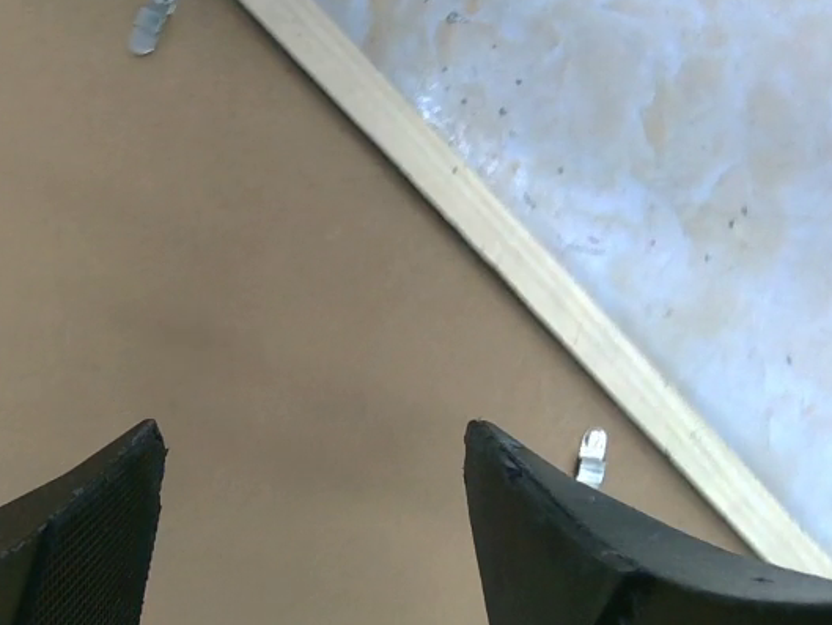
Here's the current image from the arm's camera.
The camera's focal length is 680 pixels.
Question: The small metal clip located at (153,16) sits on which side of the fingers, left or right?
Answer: left

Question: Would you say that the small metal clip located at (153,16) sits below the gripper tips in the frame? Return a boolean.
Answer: false

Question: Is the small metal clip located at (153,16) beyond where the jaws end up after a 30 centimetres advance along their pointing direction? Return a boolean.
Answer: false

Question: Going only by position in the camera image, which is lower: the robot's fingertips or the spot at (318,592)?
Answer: the spot at (318,592)

